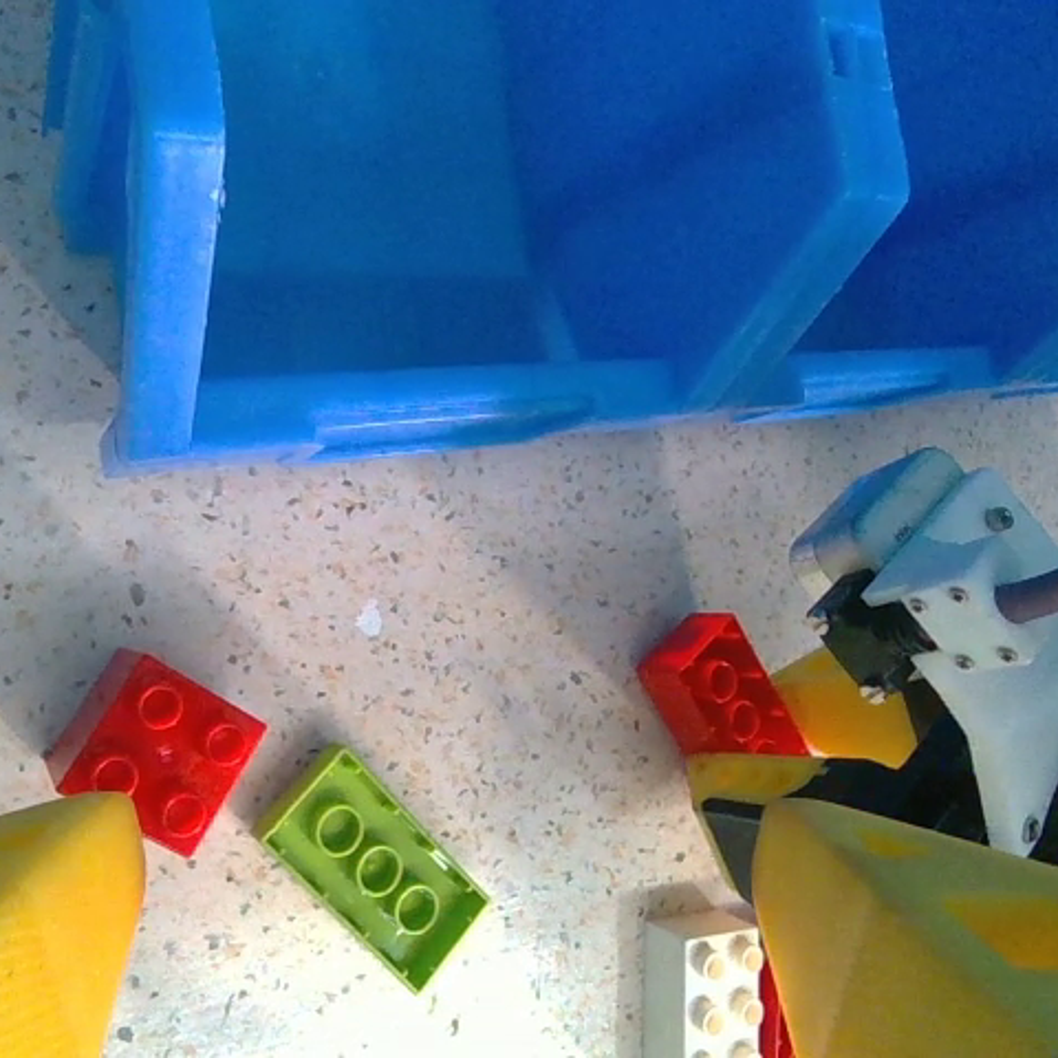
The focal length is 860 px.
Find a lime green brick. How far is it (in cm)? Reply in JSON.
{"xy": [373, 865], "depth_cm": 22.7}
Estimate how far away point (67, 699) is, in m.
0.20
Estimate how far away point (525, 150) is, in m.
0.27
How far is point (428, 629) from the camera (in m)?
0.25
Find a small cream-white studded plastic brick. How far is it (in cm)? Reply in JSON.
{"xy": [702, 957], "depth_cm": 26.0}
